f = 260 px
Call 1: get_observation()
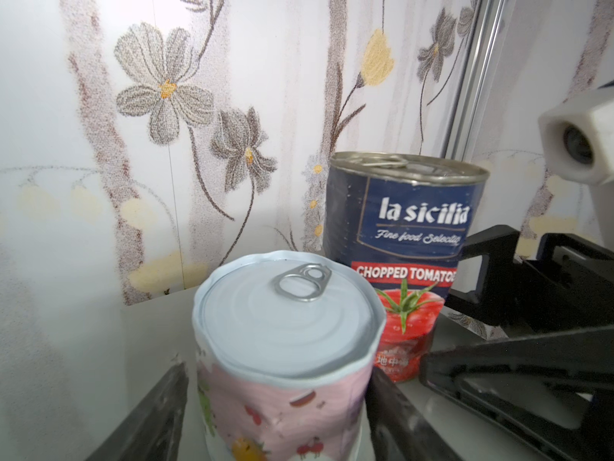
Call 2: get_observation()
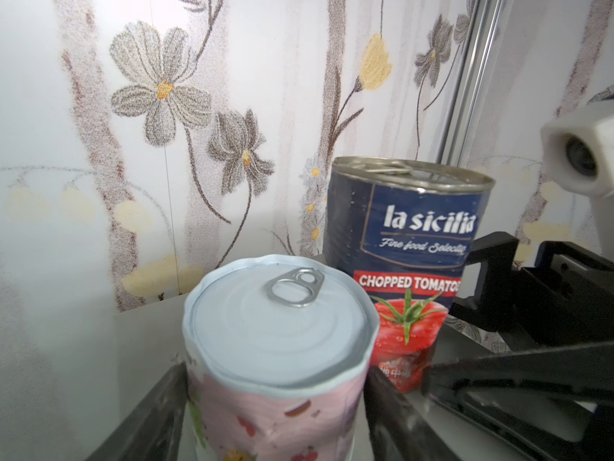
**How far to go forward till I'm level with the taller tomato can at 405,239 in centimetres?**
Approximately 3.3 cm.

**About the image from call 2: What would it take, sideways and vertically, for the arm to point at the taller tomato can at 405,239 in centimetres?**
Right: 5.6 cm, up: 3.4 cm.

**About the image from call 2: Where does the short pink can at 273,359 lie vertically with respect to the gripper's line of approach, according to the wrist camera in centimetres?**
Up: 1.9 cm.

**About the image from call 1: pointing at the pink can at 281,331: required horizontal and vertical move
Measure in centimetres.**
Right: 0.3 cm, up: 2.1 cm.

